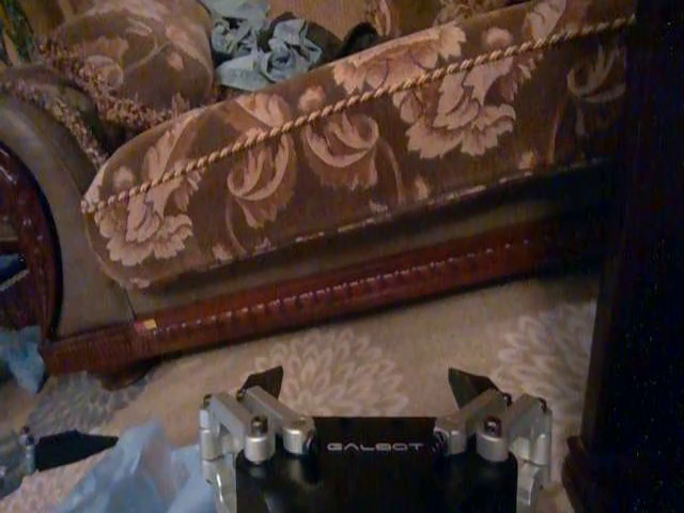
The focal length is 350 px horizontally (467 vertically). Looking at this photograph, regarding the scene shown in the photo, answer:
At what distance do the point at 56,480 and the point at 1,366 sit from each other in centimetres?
47.7

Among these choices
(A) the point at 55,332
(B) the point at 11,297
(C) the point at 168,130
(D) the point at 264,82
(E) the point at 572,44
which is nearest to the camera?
(E) the point at 572,44

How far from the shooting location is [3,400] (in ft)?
3.420

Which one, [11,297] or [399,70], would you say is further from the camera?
[11,297]

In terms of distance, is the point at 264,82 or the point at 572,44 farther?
the point at 264,82

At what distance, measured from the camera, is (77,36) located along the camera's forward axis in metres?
0.724

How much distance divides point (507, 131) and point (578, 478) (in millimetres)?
414

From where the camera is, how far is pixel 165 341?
0.863m

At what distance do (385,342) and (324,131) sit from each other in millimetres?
417

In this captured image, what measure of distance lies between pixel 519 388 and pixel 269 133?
23.43 inches

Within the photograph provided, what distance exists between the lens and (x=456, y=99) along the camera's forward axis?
0.588 metres

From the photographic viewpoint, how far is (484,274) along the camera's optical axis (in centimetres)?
78.4

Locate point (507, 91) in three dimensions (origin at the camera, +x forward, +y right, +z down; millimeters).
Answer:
(582, 271, -218)

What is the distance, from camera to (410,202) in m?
0.633

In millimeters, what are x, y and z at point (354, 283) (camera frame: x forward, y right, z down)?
(802, 19, 34)

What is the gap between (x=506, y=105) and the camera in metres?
0.586

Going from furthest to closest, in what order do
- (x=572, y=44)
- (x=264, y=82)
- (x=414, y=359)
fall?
(x=264, y=82), (x=414, y=359), (x=572, y=44)

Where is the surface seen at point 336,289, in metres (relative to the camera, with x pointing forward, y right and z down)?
(0.807, -0.023, 0.044)

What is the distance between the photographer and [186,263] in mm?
692

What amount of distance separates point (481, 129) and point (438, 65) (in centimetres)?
11.0

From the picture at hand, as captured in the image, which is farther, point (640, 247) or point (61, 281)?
point (61, 281)

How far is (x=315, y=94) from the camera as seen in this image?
2.026 feet

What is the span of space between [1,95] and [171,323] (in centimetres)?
46.2
